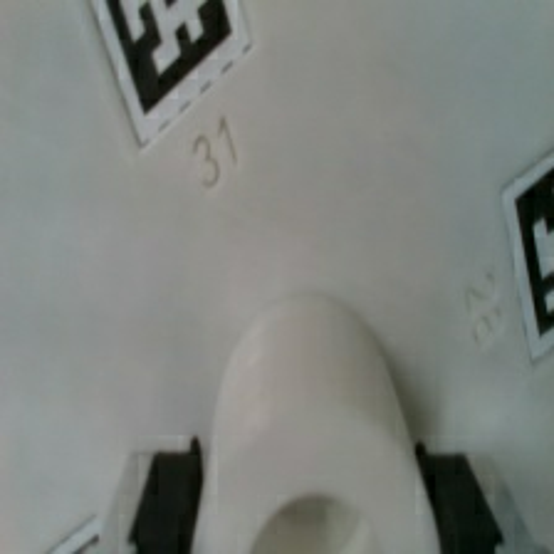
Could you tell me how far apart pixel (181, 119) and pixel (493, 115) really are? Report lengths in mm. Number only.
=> 60
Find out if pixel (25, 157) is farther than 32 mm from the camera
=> Yes
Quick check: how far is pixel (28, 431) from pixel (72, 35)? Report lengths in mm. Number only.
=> 49
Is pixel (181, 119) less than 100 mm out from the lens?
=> Yes
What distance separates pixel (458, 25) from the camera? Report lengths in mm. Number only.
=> 73
